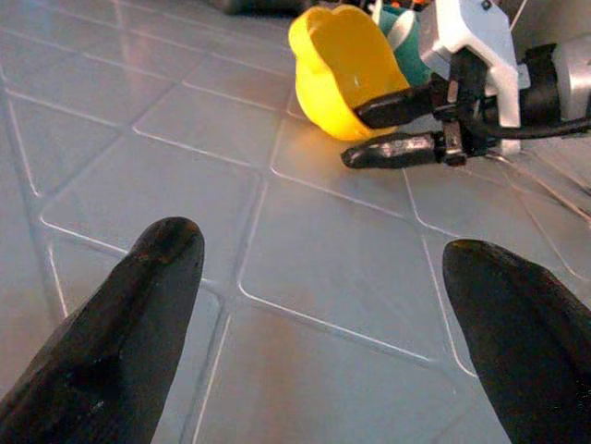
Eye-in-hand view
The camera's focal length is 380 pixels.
Of the spot at pixel (497, 285) and the spot at pixel (23, 315), the camera is closer to the spot at pixel (497, 285).
Of the spot at pixel (572, 314) and the spot at pixel (397, 107), the camera is closer to the spot at pixel (572, 314).
Of the spot at pixel (6, 114) and the spot at pixel (346, 318), the camera is closer to the spot at pixel (346, 318).
The distance between the lens and the spot at pixel (279, 323) is 16 cm.
Straight-line distance, the spot at pixel (397, 107) to the spot at pixel (346, 318): 17 cm.
The actual distance between the spot at pixel (497, 285) and the spot at pixel (23, 315) is close to 16 cm.
Taking depth into account, the spot at pixel (6, 114) and the spot at pixel (572, 314) are 32 cm apart.
